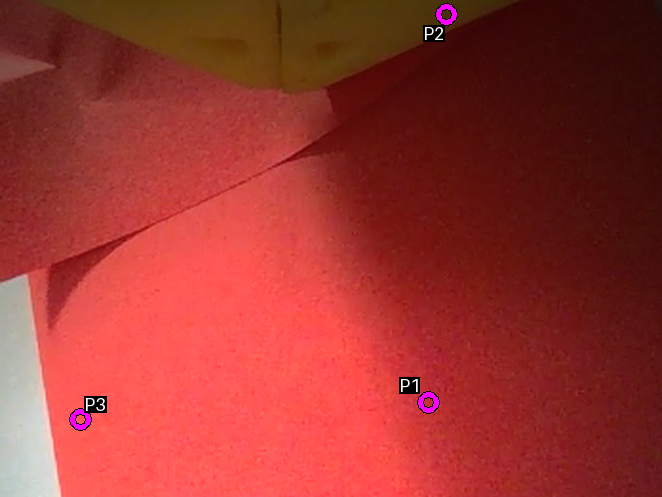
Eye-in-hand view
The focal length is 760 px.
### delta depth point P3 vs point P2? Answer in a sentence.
Point P3 is more remote from the camera than point P2 by 1.7 inches.

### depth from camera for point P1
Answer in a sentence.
In this image, the depth of point P1 is roughly 3.3 inches.

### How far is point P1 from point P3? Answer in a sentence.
The Euclidean distance from point P1 to point P3 measures 2.5 inches.

